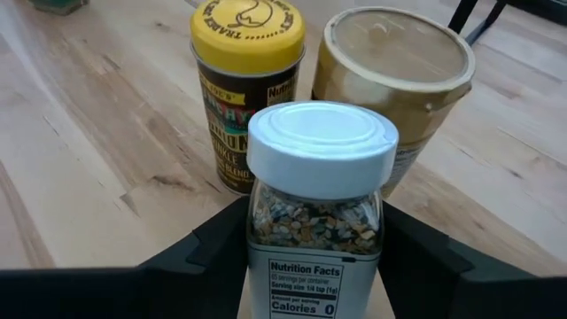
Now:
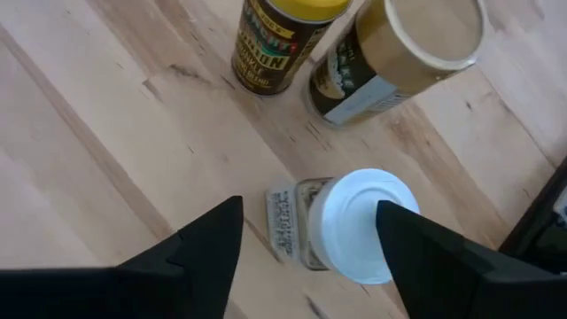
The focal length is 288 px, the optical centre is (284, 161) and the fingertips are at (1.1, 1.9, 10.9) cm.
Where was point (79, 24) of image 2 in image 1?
[72, 152]
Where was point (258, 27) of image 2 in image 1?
[214, 105]
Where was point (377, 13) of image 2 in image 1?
[326, 62]
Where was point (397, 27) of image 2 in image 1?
[351, 64]
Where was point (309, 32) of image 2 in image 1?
[262, 91]
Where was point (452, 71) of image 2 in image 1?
[444, 92]
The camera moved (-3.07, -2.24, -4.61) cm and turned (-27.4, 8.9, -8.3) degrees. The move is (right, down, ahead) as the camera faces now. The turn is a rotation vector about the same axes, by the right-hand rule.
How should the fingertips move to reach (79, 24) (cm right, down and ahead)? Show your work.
Match in image 1: (72, 152)
Lens distortion: small
Corrected for the turn = (72, 152) rotated by (27.4, -8.9, 8.3) degrees = (-44, -64)
Parallax in x = -44 - 79 = -123 px
Pixels from centre = -44 - 284 = -328 px
Depth = (focal length * move right - pixels from centre * move ahead) / parallax = (288 * (-3.07) - (-328) * (-4.61)) / (-123) = (-884.16 - 1512.08) / (-123) = -2396.24 / (-123) = 19.5 cm
Right of the camera: about -14.1 cm
Down from the camera: about -9.4 cm
Offset = (right, down, depth) - fingertips = (-14.1, -9.4, 19.5) - (1.1, 1.9, 10.9) = (-15.2, -11.3, 8.6) cm
Between the fingers? no
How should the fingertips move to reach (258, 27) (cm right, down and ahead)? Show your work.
Match in image 1: (214, 105)
Lens distortion: small
Corrected for the turn = (214, 105) rotated by (27.4, -8.9, 8.3) degrees = (161, -95)
Parallax in y = -95 - 27 = -122 px
Pixels from centre = -95 - 161 = -256 px
Depth = (focal length * move down - pixels from centre * move ahead) / parallax = (288 * (-2.24) - (-256) * (-4.61)) / (-122) = (-645.12 - 1180.16) / (-122) = -1825.28 / (-122) = 15.0 cm
Right of the camera = (x - centre x) * depth / focal length = (258 - 284) * 15.0 / 288 = -1.4 cm
Down from the camera = (y - centre y) * depth / focal length = (27 - 161) * 15.0 / 288 = -7.0 cm
Offset = (right, down, depth) - fingertips = (-1.4, -7.0, 15.0) - (1.1, 1.9, 10.9) = (-2.5, -8.9, 4.1) cm
Between the fingers? no
